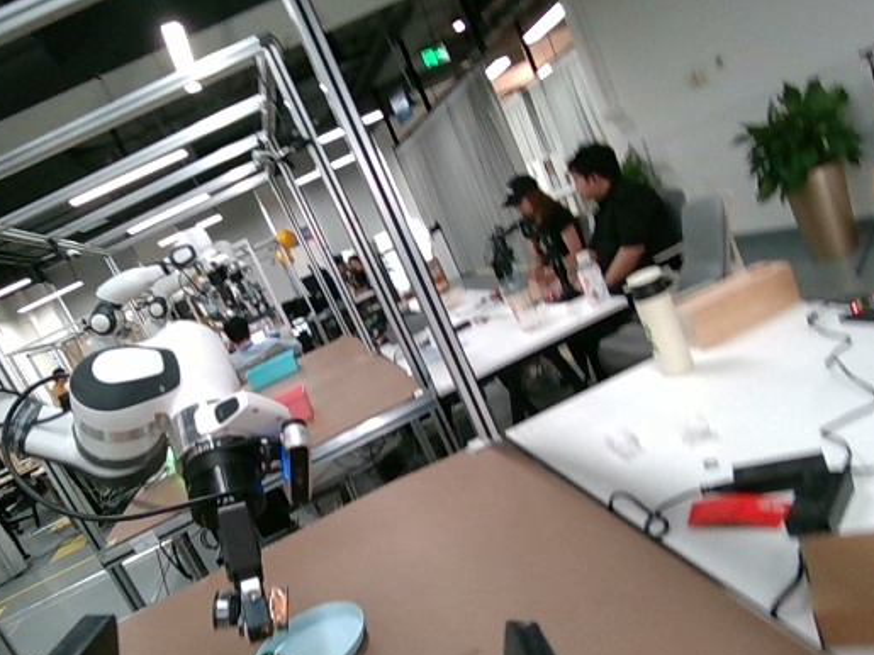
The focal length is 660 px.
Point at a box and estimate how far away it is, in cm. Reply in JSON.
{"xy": [852, 569], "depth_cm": 59.7}
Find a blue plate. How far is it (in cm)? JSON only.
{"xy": [324, 637], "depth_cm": 97.8}
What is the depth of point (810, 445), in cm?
91.0
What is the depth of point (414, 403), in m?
2.155
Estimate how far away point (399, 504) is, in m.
1.369
